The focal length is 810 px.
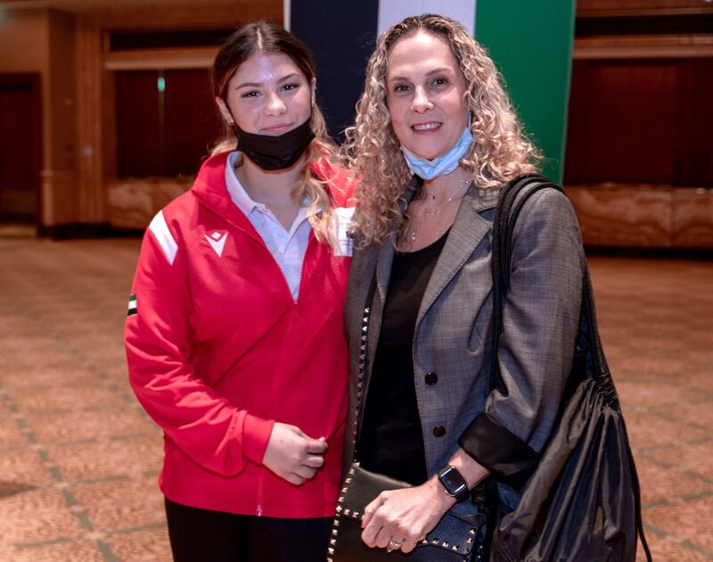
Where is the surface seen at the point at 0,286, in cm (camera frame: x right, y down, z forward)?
(-425, 7, 966)

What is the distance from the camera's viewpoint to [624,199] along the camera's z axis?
1282cm

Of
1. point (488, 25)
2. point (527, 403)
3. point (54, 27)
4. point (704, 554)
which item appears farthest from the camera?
point (54, 27)

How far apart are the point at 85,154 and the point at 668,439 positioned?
13.4 m

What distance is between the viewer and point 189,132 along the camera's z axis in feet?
50.3

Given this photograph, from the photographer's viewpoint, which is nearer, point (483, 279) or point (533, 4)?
point (483, 279)

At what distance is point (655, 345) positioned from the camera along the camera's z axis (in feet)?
22.5

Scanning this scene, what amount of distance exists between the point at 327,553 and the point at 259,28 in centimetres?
119

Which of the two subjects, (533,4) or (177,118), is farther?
(177,118)

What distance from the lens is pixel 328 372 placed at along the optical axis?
1826mm

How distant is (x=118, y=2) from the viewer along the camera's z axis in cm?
1441

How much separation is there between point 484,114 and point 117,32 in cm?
1520

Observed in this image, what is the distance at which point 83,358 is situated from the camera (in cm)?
628

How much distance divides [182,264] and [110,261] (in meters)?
10.8

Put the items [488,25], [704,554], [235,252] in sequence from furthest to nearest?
1. [704,554]
2. [488,25]
3. [235,252]

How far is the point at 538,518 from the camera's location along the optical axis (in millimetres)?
1442

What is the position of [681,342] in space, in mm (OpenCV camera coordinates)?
(2815, 529, 7016)

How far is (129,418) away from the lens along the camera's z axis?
4.84m

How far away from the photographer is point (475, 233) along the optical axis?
1.55 meters

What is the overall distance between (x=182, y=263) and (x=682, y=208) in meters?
12.1

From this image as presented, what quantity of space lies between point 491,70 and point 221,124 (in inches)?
32.9

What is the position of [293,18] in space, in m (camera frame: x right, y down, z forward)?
(-0.19, -0.81, 2.48)

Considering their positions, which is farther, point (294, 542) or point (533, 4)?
point (533, 4)
